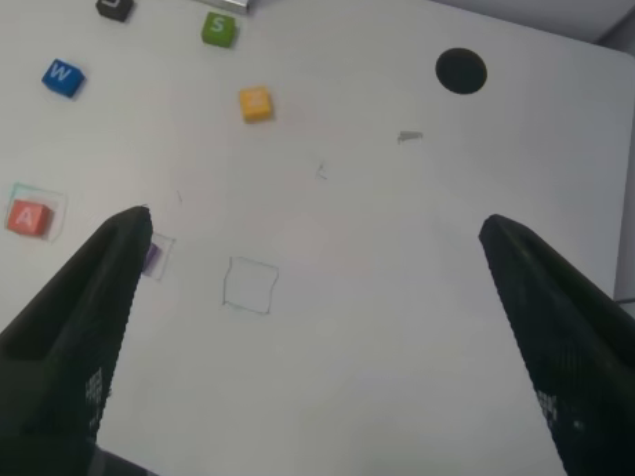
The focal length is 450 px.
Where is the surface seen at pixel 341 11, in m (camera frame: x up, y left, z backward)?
(0.261, -0.027, -0.522)

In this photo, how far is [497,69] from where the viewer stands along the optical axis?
0.529 meters

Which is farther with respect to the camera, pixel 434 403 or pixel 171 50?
pixel 171 50

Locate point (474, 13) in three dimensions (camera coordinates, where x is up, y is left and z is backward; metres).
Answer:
(0.265, -0.183, -0.546)

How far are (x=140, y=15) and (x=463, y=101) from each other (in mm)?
375

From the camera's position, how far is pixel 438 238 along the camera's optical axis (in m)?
0.475

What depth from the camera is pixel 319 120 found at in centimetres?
48.9

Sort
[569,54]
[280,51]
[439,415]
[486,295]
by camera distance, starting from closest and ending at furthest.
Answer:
1. [439,415]
2. [486,295]
3. [280,51]
4. [569,54]

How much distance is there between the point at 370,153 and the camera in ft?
1.597

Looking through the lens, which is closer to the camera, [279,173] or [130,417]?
[130,417]

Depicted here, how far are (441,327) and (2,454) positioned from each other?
432mm

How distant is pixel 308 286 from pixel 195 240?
4.81 inches

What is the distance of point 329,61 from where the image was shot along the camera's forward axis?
1.660 ft

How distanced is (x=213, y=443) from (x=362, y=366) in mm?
157

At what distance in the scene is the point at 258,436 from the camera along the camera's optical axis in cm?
40.9

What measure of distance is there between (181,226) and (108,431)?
20.3 cm

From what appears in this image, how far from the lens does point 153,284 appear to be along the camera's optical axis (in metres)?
0.428

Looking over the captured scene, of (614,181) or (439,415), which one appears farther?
(614,181)

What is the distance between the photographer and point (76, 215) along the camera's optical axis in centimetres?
43.3

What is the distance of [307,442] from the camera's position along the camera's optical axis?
1.355 ft

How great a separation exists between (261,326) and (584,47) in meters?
0.491

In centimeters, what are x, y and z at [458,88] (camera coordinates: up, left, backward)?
(16.7, -15.7, -51.7)

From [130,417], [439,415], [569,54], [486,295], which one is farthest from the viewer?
[569,54]
